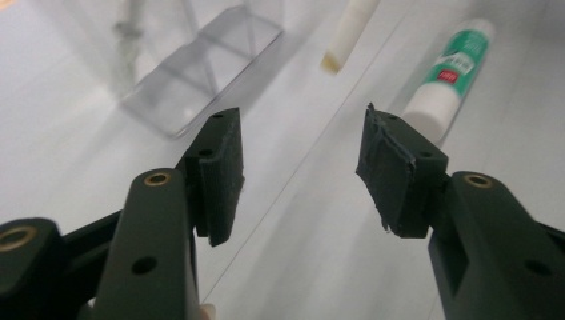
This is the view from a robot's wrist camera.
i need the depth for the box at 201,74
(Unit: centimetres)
Somewhere near 17.3 cm.
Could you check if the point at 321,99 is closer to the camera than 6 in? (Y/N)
N.
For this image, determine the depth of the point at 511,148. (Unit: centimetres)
The depth is 17.3 cm.
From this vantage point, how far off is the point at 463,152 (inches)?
I'd say 6.8 in.
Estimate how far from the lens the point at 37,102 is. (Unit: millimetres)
The point at 37,102 sits about 202 mm away.
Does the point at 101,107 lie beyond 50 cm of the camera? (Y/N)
N.
